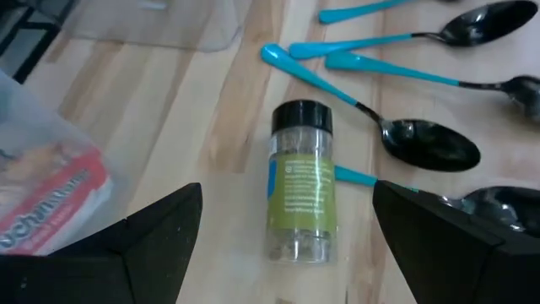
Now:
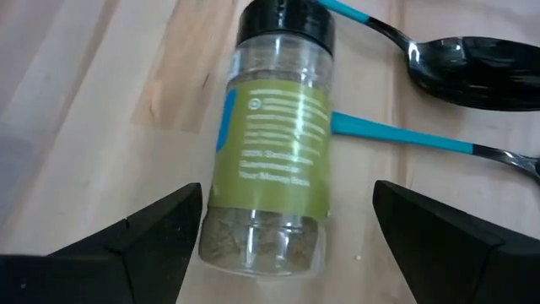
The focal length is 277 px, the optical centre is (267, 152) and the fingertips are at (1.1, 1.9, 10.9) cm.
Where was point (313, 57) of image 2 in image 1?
[320, 137]
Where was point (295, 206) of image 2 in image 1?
[318, 225]
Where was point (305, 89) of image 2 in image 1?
[318, 157]
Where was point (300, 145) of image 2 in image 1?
[317, 190]
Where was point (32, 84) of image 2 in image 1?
[123, 134]
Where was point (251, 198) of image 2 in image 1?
[292, 222]
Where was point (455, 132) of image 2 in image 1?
[409, 181]
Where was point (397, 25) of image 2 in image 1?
[376, 108]
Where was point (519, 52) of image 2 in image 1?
[446, 134]
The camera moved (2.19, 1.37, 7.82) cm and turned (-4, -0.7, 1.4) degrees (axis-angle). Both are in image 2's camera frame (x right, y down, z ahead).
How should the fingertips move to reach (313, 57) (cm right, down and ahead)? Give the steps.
In image 1: (320, 137)
Lens distortion: small
With the camera's turn undone = (320, 137) rotated by (4, 0.7, -1.4) degrees = (323, 116)
Shift in y = 116 - 57 = 59 px
Pixels from centre = 116 - 152 = -36 px
Depth = (focal length · move down - pixels from centre · move ahead) / shift = (277 · 1.37 - (-36) · 7.82) / 59 = (379.49 - (-281.52)) / 59 = 661.01 / 59 = 11.2 cm
Right of the camera = (x - centre x) · depth / focal length = (313 - 267) · 11.2 / 277 = 1.9 cm
Down from the camera = (y - centre y) · depth / focal length = (57 - 152) · 11.2 / 277 = -3.8 cm
Offset = (right, down, depth) - fingertips = (1.9, -3.8, 11.2) - (1.1, 1.9, 10.9) = (0.8, -5.7, 0.3) cm
Between the fingers? no
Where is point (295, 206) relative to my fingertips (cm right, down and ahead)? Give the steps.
In image 1: (318, 225)
Lens distortion: small, but there's too little parallax to triangulate reliably
Depth by eye ≈ 9.1 cm
Right of the camera = (x - centre x) · depth / focal length = (295 - 267) · 9.1 / 277 = 0.9 cm
Down from the camera = (y - centre y) · depth / focal length = (206 - 152) · 9.1 / 277 = 1.8 cm
Offset = (right, down, depth) - fingertips = (0.9, 1.8, 9.1) - (1.1, 1.9, 10.9) = (-0.2, -0.1, -1.8) cm
Between the fingers? yes
